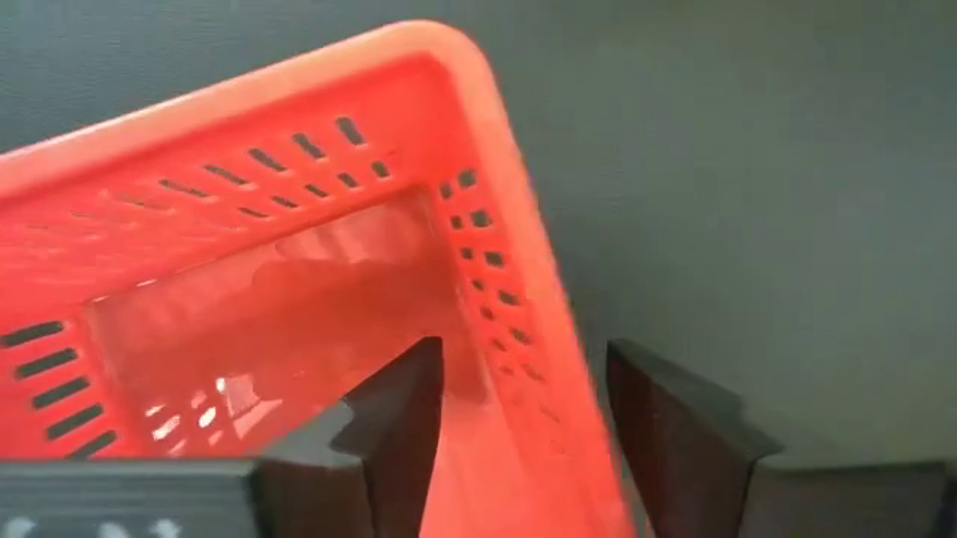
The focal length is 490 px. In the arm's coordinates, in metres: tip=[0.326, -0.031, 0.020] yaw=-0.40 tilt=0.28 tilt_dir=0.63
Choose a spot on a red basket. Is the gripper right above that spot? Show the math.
Red basket: pixel (280, 224)
Going straight down, the gripper lands at: (505, 331)
Error right in the image: about -0.062 m
Error up in the image: about 0.030 m
Image right, in the arm's axes = (cos(yaw), sin(yaw)) = (cos(-0.40), sin(-0.40)) = (0.921, -0.389)
Image up, in the arm's axes = (-sin(yaw), cos(yaw)) = (0.389, 0.921)
Move = error right * image right + error up * image up = -0.062 * (0.921, -0.389) + 0.030 * (0.389, 0.921) = (-0.045, 0.052) m
New position = tip + move = (0.326, -0.031) + (-0.045, 0.052) = (0.281, 0.021) m
Distance to move = sqrt((-0.045)^2 + 0.052^2) = 0.069 m
Lined up (within 0.02 m)? 0.069 >= 0.02, so no
